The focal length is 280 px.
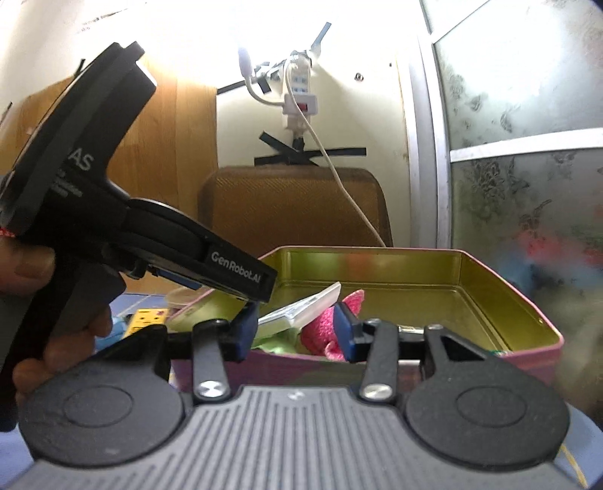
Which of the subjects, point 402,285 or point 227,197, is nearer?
point 402,285

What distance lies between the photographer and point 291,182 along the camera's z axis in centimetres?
52.5

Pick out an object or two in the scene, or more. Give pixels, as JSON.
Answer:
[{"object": "yellow packet", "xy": [151, 317]}]

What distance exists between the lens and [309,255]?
0.46m

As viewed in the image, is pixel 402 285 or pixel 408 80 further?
pixel 408 80

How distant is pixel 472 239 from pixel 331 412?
0.51 metres

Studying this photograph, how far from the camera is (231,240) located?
52.6cm

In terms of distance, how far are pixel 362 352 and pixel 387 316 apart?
279 mm

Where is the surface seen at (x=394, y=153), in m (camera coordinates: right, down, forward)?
(0.220, -0.194, 0.569)

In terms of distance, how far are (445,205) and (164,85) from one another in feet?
2.13

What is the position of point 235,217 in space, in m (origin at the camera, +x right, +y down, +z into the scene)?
(-0.110, -0.047, 0.524)

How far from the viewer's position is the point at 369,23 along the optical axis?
1.692 ft

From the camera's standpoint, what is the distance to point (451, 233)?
1.686ft

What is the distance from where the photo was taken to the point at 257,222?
52.2 centimetres

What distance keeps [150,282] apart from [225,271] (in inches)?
20.41

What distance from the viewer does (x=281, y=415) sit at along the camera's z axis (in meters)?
0.05

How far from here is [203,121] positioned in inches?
20.53

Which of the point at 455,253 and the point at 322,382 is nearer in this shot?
the point at 322,382
